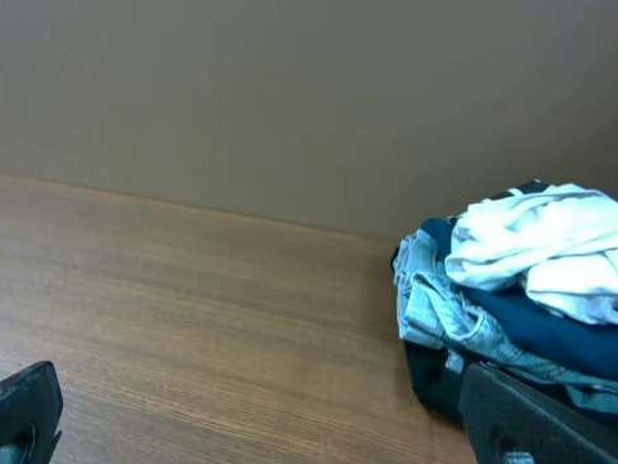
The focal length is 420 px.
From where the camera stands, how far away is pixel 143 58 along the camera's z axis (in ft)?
1.855

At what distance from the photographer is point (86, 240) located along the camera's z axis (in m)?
0.518

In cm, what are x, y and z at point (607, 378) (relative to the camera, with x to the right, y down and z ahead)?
(22.1, 10.9, 33.2)

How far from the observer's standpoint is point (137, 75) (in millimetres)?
577

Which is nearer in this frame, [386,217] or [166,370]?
[166,370]

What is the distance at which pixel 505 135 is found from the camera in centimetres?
54.6

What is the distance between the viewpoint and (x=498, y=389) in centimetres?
8.6

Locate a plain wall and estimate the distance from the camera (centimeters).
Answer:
(249, 89), 56.4 centimeters

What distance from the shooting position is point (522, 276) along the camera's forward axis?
371 mm

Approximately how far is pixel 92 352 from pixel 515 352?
348 millimetres

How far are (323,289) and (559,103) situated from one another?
14.05 inches

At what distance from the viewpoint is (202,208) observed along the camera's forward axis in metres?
0.655

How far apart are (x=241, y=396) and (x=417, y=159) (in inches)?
15.33

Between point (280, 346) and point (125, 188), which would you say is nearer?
point (280, 346)

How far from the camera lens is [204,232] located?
579 mm

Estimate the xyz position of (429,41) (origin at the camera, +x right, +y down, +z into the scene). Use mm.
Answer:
(142, -226, 509)

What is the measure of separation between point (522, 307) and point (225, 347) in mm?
251

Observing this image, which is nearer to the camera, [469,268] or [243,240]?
[469,268]
